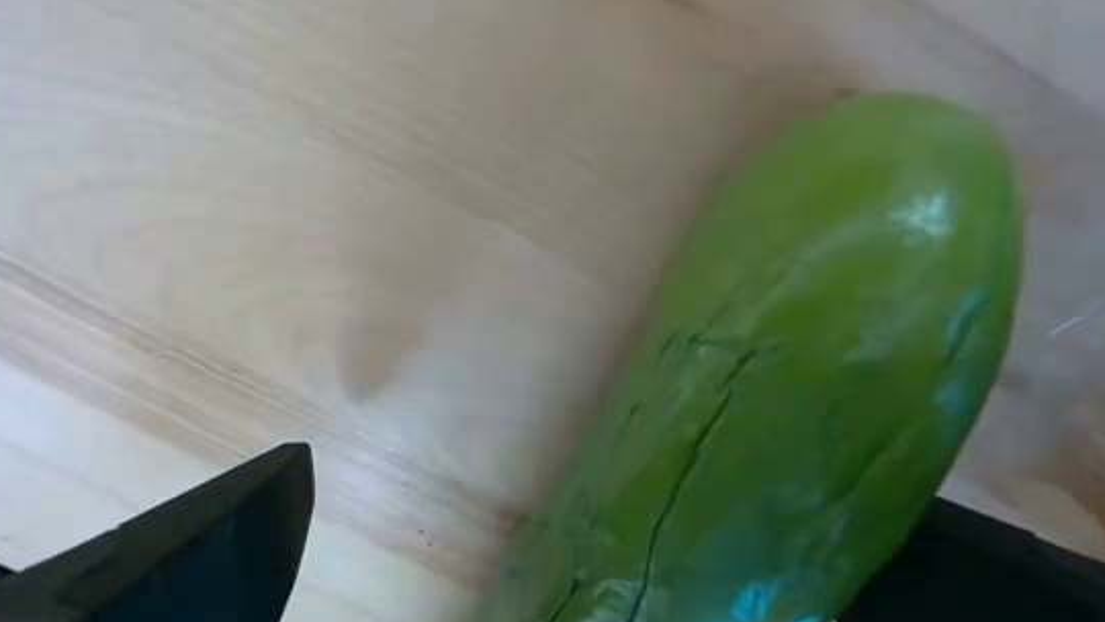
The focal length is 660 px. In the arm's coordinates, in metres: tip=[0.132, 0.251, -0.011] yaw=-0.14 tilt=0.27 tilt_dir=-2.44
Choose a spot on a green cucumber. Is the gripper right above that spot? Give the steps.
Green cucumber: pixel (741, 494)
Spot straight below the gripper: (559, 466)
Error right in the image ≈ 0.021 m
Error up in the image ≈ 0.024 m (as if seen from straight overhead; perspective puts the point's pixel below the landing spot)
Image right, in the arm's axes = (cos(yaw), sin(yaw)) = (cos(-0.14), sin(-0.14)) = (0.990, -0.140)
Image up, in the arm's axes = (-sin(yaw), cos(yaw)) = (0.140, 0.990)
Move = error right × image right + error up × image up = 0.021 × (0.990, -0.140) + 0.024 × (0.140, 0.990) = (0.024, 0.021) m
Target = tip + move = (0.132, 0.251) + (0.024, 0.021) = (0.156, 0.272) m
Distance to move = √(0.024² + 0.021²) = 0.032 m
Lined up (within 0.02 m)? 0.032 ≥ 0.02, so no
